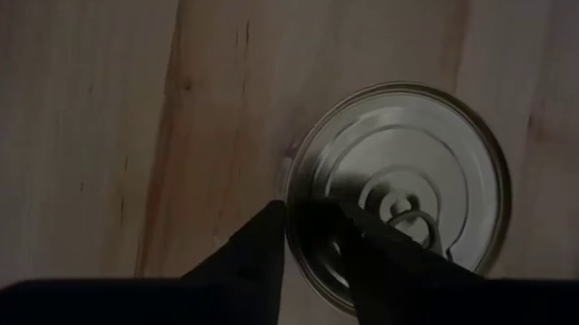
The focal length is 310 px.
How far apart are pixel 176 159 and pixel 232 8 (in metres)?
0.071

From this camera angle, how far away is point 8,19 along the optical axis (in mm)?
121

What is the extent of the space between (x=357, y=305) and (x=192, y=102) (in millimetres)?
102

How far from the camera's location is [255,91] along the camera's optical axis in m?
0.140

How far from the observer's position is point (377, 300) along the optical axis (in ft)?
0.235

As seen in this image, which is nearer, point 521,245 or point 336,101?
point 336,101

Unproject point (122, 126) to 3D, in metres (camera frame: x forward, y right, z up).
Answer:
(0.130, -0.070, 0.015)

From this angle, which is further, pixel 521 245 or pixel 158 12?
pixel 521 245

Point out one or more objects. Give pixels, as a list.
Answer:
- tin [398, 183]

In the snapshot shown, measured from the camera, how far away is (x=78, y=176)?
128 mm

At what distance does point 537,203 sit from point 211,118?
17.7 centimetres

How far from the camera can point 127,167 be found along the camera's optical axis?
131 mm

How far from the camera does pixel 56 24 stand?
12.4cm

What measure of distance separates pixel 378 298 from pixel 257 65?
4.21 inches

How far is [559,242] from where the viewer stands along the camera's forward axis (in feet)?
0.568

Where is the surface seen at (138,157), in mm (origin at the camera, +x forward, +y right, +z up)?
(132, -64, 2)

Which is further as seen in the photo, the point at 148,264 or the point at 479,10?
the point at 479,10

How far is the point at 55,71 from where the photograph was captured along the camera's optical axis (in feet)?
0.409
